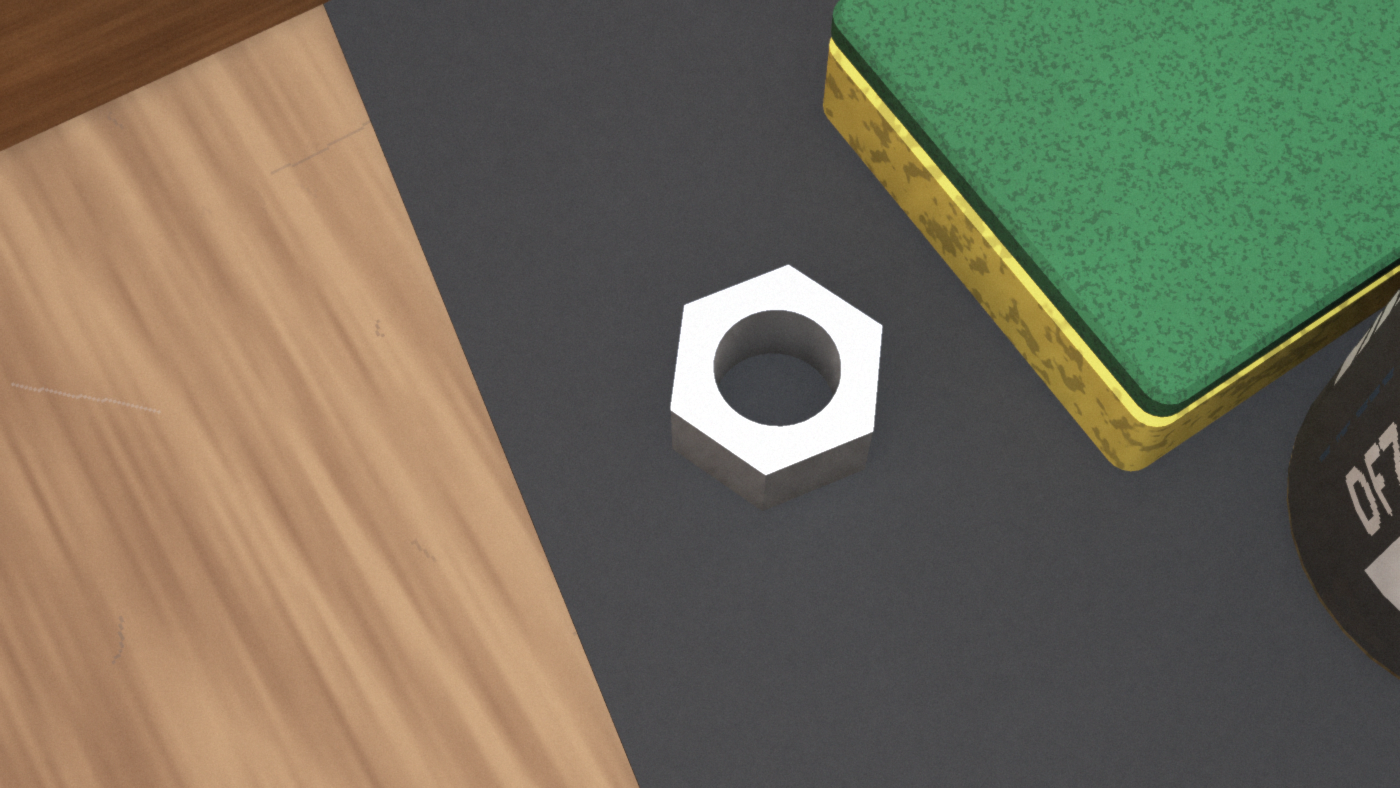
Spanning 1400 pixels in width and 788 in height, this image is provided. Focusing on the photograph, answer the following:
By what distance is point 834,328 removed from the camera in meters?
0.240

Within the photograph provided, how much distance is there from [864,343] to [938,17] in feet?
0.147

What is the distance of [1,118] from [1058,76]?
146 mm

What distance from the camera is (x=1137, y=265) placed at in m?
0.231

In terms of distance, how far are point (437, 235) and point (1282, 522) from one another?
12.1cm

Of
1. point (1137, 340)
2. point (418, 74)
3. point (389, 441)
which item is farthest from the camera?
point (418, 74)

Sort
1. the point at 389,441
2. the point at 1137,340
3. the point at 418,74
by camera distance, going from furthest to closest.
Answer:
the point at 418,74
the point at 389,441
the point at 1137,340

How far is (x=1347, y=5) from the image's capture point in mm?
246

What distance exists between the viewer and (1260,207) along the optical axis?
0.768ft

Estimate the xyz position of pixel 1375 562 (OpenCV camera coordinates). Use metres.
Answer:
(0.079, 0.020, 0.218)

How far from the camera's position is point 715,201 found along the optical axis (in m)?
0.264

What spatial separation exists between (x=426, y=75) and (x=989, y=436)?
9.7cm

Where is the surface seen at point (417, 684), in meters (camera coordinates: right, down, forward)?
(-0.036, 0.037, 0.238)

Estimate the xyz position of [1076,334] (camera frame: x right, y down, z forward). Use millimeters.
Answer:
(47, -7, 235)

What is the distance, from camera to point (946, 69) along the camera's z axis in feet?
0.795

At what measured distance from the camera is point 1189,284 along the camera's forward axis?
0.754ft

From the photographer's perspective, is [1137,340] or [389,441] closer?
[1137,340]

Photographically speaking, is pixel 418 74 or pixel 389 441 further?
pixel 418 74

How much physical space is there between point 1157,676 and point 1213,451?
3.2 centimetres

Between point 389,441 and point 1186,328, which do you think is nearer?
point 1186,328

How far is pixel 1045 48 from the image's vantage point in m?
0.244

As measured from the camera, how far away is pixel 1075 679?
236 millimetres

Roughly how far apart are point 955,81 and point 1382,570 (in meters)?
0.081
